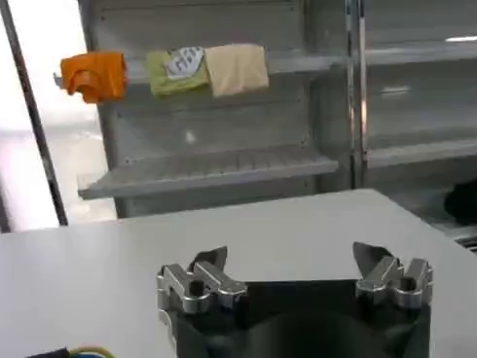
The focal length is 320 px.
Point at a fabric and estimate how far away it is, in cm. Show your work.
Location: (236, 61)
Opposite edges: (209, 73), (265, 64)
Apparent size = √((265 - 209)² + (73 - 64)²) = 57 px
True size ≈ 18.5 cm
Depth = focal length · true size / apparent size = 320 · 18.5 / 57 = 103.9 cm
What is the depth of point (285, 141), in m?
1.52
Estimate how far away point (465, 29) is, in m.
1.53
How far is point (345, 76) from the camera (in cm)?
103.5
